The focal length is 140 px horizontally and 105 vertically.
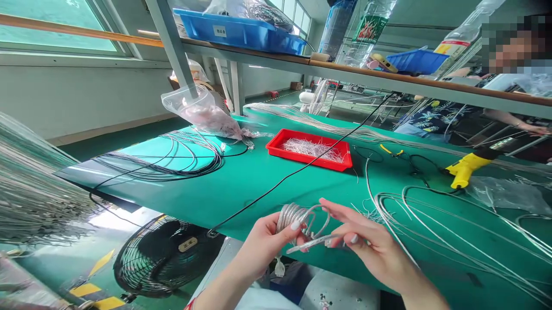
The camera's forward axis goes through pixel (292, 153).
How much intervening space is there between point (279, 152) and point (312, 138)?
0.233 metres

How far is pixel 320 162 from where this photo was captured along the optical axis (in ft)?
1.848

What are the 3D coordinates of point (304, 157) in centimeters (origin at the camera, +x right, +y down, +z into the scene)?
(4.8, 2.0, 56.7)

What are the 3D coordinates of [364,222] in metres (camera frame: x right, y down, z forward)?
(0.102, 0.128, 0.196)

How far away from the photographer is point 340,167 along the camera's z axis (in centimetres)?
56.4

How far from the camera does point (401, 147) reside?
0.903 metres

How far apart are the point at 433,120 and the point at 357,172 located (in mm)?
963

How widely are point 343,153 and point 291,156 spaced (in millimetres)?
301

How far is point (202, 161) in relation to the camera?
1.681ft

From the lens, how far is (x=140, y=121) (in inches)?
77.36

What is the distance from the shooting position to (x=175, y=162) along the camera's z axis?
0.483 m

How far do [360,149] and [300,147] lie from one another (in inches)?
15.43

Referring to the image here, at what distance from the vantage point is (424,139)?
1.070 m

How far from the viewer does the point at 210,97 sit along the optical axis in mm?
582

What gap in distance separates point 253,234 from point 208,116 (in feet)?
2.036

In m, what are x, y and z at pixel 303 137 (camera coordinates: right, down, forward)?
(0.058, -0.114, 0.727)

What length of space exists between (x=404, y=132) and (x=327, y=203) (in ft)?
4.510

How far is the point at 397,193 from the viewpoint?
21.20 inches
